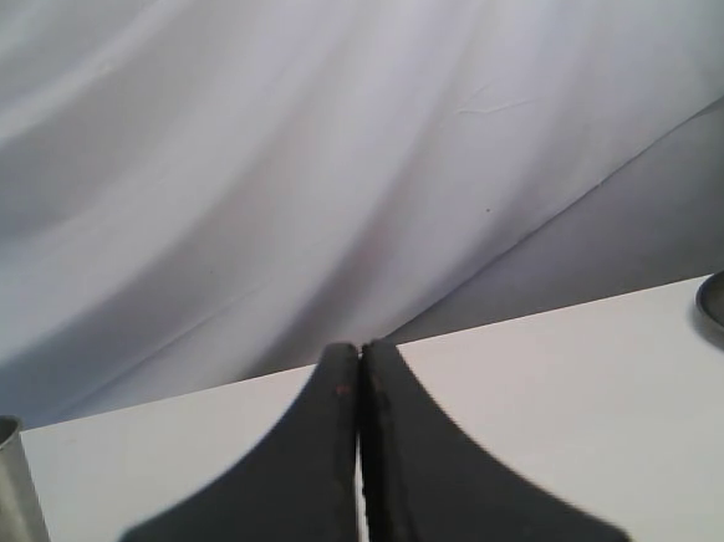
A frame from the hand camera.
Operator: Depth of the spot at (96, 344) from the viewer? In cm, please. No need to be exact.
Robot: About 72 centimeters.
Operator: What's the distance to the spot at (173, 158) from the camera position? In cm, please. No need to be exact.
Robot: About 65 centimeters.
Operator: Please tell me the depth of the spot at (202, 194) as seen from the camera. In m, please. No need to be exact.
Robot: About 0.66 meters.
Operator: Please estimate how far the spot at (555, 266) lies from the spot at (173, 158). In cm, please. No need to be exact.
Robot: About 46 centimeters.
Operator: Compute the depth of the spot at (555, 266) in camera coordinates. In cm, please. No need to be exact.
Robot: About 74 centimeters.
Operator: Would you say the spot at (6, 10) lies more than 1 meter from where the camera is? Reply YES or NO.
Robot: NO.
